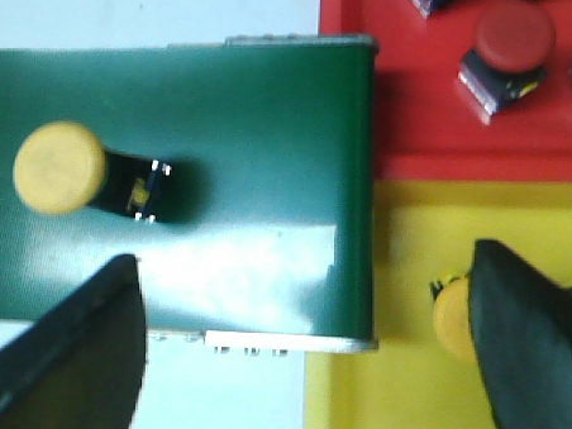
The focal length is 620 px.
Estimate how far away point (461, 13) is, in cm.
38.4
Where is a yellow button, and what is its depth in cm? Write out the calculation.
Location: (60, 165)
Opposite edges: (14, 168), (105, 168)
Size in pixels = 105 - 14 = 91 px
Actual size ~ 3.7 cm
Distance from the camera = focal length * actual size / size in pixels = 620 * 3.7 / 91 = 25.2 cm
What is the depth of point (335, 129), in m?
0.309
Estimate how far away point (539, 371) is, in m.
0.086
